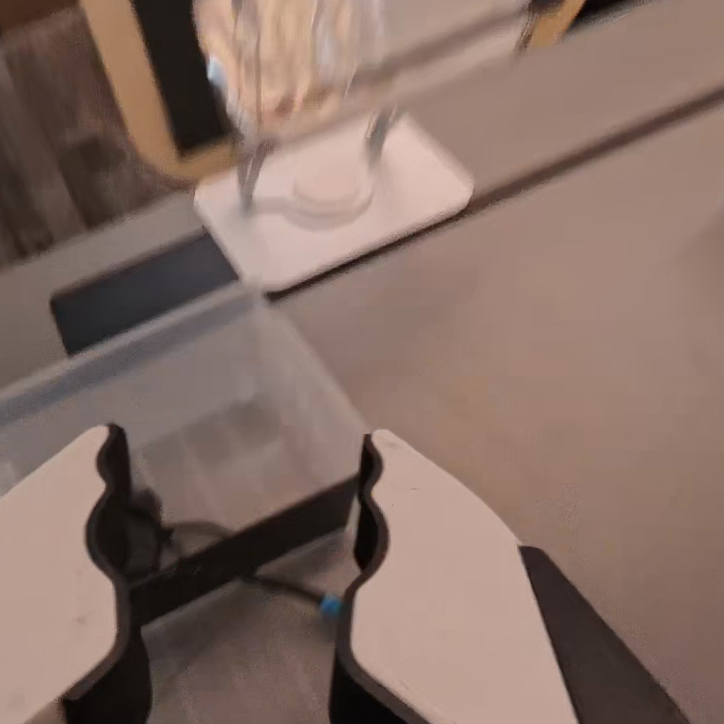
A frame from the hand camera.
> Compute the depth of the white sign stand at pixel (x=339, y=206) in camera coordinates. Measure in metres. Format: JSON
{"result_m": 0.554}
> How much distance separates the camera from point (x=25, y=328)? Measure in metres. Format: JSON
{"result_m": 0.472}
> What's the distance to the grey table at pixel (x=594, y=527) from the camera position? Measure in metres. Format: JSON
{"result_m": 0.386}
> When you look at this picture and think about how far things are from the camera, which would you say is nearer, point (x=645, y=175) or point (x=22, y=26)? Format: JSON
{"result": "point (x=645, y=175)"}
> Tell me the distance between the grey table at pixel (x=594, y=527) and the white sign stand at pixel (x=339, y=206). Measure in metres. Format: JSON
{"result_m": 0.343}
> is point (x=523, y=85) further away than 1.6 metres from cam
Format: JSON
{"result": false}
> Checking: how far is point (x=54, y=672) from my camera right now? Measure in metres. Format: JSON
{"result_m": 0.058}
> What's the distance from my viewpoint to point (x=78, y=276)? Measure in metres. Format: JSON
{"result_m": 0.510}
